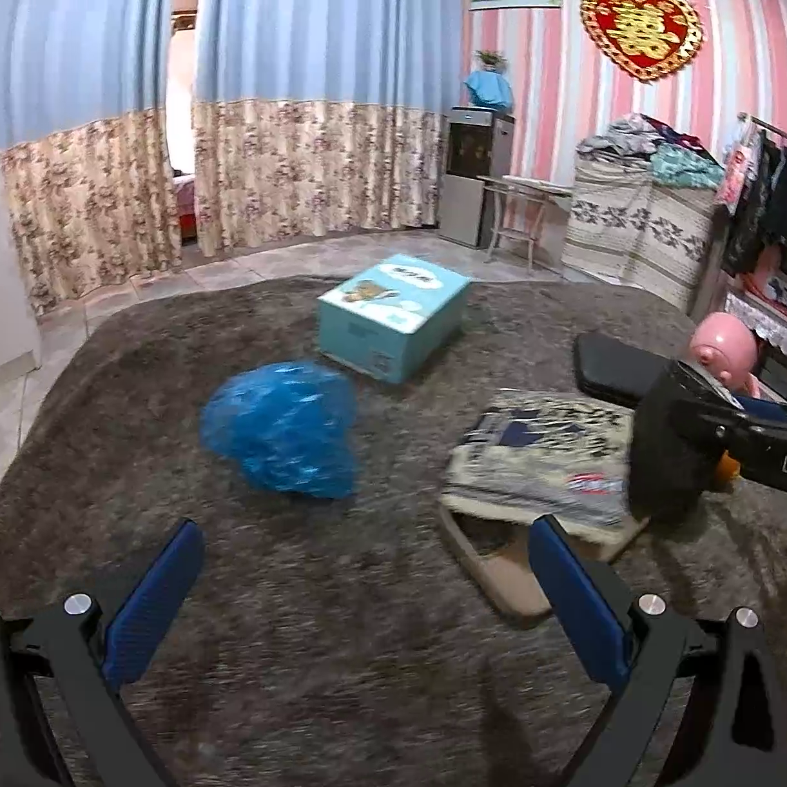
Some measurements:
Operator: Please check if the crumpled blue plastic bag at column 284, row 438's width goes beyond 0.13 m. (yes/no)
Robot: No.
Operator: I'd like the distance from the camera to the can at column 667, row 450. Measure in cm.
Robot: Around 16.4 cm.
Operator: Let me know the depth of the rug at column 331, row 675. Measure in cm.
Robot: Roughly 12.2 cm from the viewpoint.
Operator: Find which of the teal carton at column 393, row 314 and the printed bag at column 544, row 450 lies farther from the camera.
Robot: The teal carton is further.
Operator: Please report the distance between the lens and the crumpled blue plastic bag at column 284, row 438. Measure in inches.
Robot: 6.5 in or so.
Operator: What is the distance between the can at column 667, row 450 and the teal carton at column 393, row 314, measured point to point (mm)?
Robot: Best guess: 185 mm.
